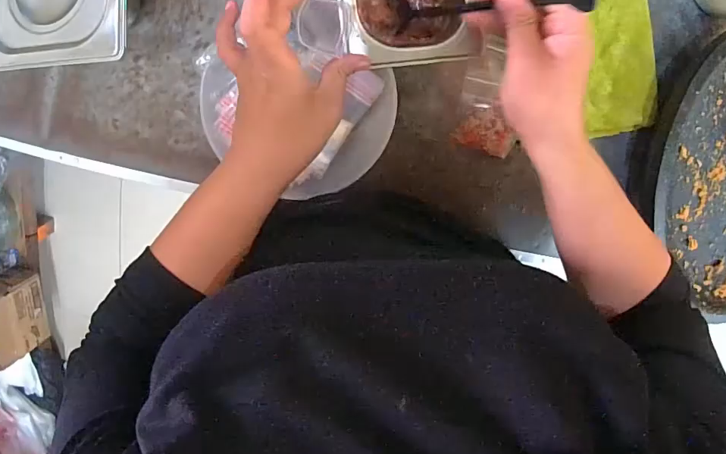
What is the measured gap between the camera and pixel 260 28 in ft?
0.84

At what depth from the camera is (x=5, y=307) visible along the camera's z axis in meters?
1.09

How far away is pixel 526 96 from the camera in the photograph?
0.900 feet

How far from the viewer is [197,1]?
404 mm

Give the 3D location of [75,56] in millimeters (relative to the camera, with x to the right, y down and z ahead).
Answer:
(-253, -143, 334)

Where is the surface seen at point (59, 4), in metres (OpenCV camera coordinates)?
(-0.272, -0.191, 0.317)

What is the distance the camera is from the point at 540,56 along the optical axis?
0.27 metres

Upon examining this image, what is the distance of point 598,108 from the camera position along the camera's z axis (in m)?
0.43

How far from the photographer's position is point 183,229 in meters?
0.33

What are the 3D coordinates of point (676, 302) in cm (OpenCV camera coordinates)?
(24.9, 6.6, 31.1)

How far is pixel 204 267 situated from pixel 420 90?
0.27m

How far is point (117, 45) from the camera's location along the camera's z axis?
1.085 feet

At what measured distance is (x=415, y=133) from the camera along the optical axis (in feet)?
1.51
